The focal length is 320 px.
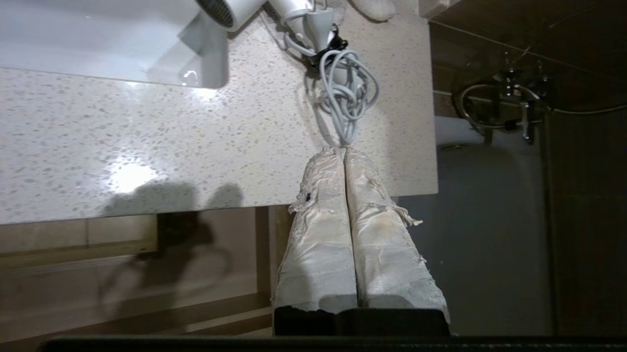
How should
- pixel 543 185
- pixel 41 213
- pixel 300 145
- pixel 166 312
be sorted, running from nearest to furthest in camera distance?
pixel 41 213, pixel 300 145, pixel 166 312, pixel 543 185

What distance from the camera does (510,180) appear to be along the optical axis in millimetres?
1050

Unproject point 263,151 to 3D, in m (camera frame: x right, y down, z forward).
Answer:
(-0.058, -0.029, 0.367)

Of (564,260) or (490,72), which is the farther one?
(564,260)

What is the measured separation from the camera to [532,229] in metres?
1.061

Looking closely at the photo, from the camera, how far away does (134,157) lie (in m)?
0.307

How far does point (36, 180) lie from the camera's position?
0.271 metres

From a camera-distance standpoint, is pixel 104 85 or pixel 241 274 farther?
pixel 241 274

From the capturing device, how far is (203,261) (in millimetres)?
774

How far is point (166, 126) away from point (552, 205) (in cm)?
131.3

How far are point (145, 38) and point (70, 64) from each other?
0.093m

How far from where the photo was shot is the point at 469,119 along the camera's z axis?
0.875m

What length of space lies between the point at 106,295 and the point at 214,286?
0.229 meters

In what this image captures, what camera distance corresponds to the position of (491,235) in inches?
44.36

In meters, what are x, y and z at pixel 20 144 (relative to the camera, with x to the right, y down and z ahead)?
(-0.252, -0.027, 0.268)

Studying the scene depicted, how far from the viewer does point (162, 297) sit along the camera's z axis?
2.359ft

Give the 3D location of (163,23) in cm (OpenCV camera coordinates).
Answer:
(-20.6, -20.9, 42.8)

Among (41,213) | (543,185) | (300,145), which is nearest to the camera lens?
(41,213)

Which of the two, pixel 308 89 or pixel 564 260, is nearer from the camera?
pixel 308 89

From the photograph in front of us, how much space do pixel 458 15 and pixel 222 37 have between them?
1.284 feet

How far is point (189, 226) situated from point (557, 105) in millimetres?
922

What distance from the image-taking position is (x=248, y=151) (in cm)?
35.9

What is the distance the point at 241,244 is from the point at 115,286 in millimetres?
287
